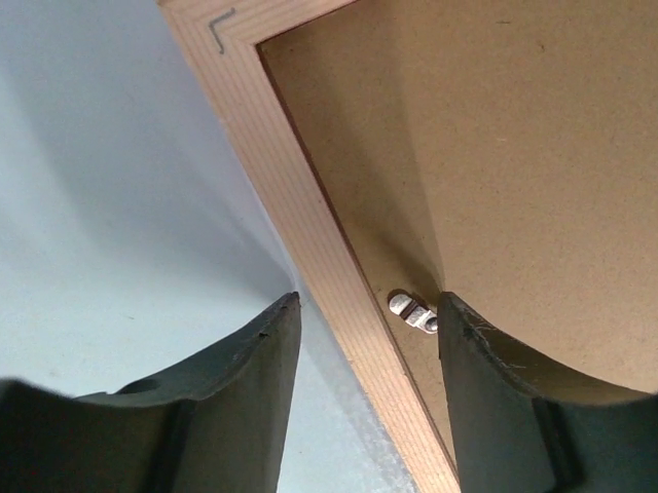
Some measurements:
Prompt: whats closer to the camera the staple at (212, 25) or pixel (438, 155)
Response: The staple at (212, 25) sits closer.

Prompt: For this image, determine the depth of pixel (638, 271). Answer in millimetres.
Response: 171 mm.

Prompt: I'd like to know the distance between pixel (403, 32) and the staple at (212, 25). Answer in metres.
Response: roughly 0.051 m

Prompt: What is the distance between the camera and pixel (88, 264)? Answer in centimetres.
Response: Approximately 14.1 cm.

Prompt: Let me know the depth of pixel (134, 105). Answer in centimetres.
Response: It's about 12.5 cm away.

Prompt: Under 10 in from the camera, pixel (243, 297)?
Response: Yes

